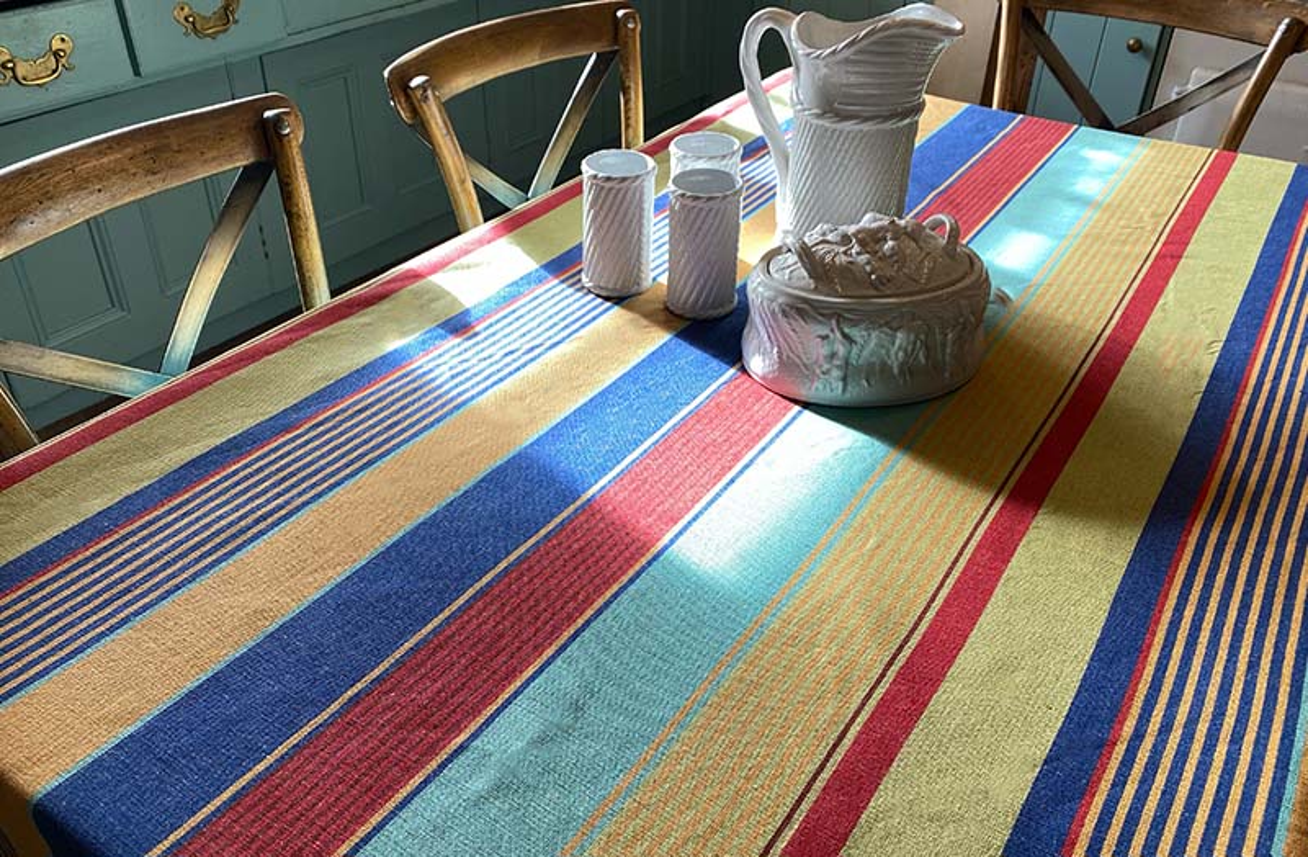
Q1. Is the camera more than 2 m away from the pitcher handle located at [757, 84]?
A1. no

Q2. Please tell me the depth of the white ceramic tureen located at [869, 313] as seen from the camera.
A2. around 1.43 m

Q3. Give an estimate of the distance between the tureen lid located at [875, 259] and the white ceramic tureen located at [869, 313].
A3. around 0.05 m

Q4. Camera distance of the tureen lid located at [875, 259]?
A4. around 1.44 m

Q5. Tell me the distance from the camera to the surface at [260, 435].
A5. around 1.43 m

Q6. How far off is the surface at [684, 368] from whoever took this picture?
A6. around 1.54 m

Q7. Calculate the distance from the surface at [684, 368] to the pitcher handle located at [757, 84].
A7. around 0.30 m

